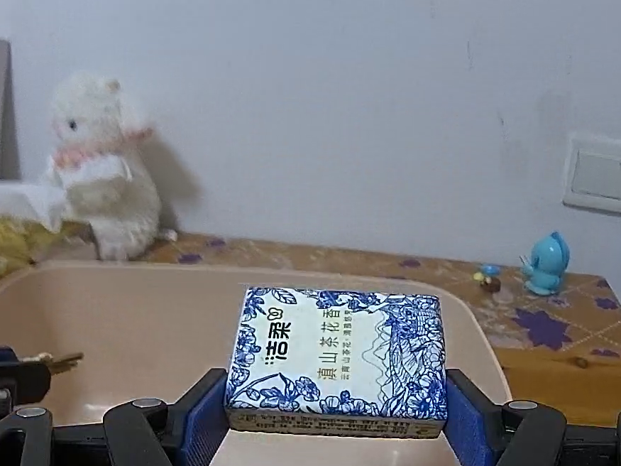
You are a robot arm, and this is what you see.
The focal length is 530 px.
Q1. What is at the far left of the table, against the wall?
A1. A white plush sheep toy

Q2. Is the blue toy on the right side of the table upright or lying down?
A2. Upright

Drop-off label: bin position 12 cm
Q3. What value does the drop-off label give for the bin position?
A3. 12 cm

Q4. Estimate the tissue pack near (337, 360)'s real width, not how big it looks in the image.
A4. Probably around 5.6 centimeters.

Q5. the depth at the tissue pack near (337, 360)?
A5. Somewhere near 13.4 centimeters.

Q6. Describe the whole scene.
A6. A gripper holds a blue and white patterned packet with Chinese writing over a pale pink plastic bin. Behind the bin is a table with a star-patterned cover, with a fluffy white toy on the left and a small blue toy on the right. A plain wall with a light switch is in the background.

